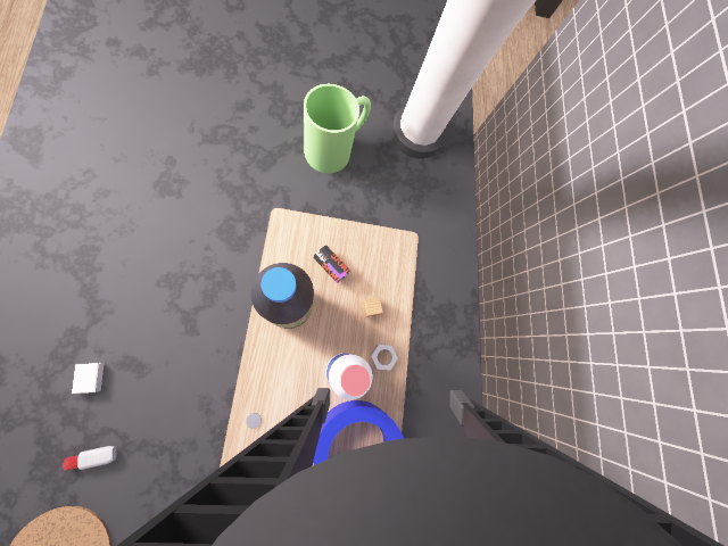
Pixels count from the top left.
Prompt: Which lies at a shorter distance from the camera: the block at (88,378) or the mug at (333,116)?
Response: The block

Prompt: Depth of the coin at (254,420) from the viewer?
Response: 407 mm

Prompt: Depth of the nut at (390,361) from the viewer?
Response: 440 mm

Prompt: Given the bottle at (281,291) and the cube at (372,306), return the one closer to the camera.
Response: The bottle

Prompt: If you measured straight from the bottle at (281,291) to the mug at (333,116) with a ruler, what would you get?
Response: 308 mm

